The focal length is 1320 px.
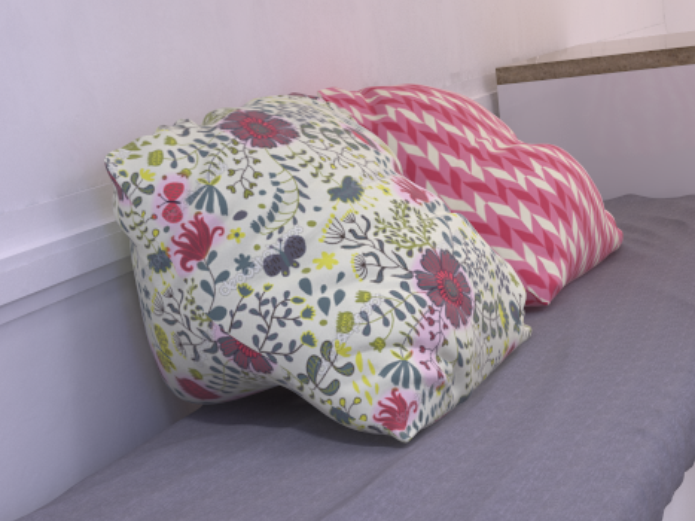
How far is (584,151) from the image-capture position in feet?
11.6

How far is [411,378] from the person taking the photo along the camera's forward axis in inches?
65.1

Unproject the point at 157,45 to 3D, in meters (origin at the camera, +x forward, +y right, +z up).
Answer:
(2.04, -0.29, 0.33)

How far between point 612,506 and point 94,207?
0.85m

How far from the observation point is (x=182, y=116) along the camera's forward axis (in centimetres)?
210

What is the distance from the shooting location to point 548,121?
11.6 ft

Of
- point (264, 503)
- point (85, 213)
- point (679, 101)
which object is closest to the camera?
point (264, 503)

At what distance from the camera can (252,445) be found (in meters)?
1.70

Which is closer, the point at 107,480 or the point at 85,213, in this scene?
the point at 107,480

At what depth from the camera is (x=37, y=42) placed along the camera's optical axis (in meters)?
1.75

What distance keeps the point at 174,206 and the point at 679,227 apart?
1.53m

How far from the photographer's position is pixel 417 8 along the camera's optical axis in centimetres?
315

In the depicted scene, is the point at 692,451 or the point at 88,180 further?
the point at 88,180

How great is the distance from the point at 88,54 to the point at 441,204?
54 centimetres

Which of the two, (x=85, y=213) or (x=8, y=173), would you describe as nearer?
(x=8, y=173)

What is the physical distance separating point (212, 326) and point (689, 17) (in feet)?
16.5

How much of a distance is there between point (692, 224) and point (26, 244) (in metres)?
1.74

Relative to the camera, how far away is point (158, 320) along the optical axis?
177 centimetres

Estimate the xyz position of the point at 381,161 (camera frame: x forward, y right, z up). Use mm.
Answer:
(1928, 49, 142)

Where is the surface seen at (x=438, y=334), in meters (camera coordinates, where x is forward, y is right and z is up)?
(1.71, 0.12, -0.10)

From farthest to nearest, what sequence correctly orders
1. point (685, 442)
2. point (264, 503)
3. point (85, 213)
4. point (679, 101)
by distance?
point (679, 101), point (85, 213), point (685, 442), point (264, 503)

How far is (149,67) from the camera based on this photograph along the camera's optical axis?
6.61 feet

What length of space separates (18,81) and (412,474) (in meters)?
0.72
